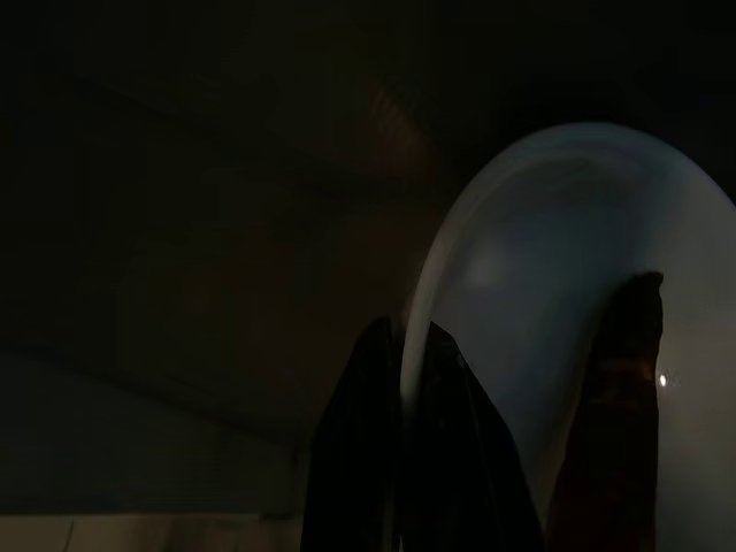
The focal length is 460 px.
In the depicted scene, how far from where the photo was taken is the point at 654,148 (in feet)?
0.427

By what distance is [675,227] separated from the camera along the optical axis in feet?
0.454

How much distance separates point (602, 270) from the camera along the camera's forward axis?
138mm

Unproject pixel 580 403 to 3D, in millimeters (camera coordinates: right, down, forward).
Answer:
(60, 35, 130)

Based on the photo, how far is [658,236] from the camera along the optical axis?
0.456ft

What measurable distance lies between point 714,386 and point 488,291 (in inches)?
3.34

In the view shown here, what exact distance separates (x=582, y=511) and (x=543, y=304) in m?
0.054

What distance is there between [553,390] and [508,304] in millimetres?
29

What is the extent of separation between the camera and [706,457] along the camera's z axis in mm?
146

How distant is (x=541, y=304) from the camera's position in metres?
0.131

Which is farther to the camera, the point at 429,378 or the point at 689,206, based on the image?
the point at 689,206

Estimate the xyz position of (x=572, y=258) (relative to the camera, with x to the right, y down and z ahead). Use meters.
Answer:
(0.059, -0.006, 0.134)

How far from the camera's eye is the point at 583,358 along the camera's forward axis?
137 millimetres

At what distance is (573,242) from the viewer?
5.22 inches

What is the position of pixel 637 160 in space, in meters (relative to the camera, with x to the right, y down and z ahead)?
(0.075, -0.033, 0.128)

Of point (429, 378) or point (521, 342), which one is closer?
point (429, 378)

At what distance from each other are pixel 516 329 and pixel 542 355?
0.039 ft

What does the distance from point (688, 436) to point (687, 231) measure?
0.066 m

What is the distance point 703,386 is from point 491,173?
0.106 m

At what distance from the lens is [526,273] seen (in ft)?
0.422
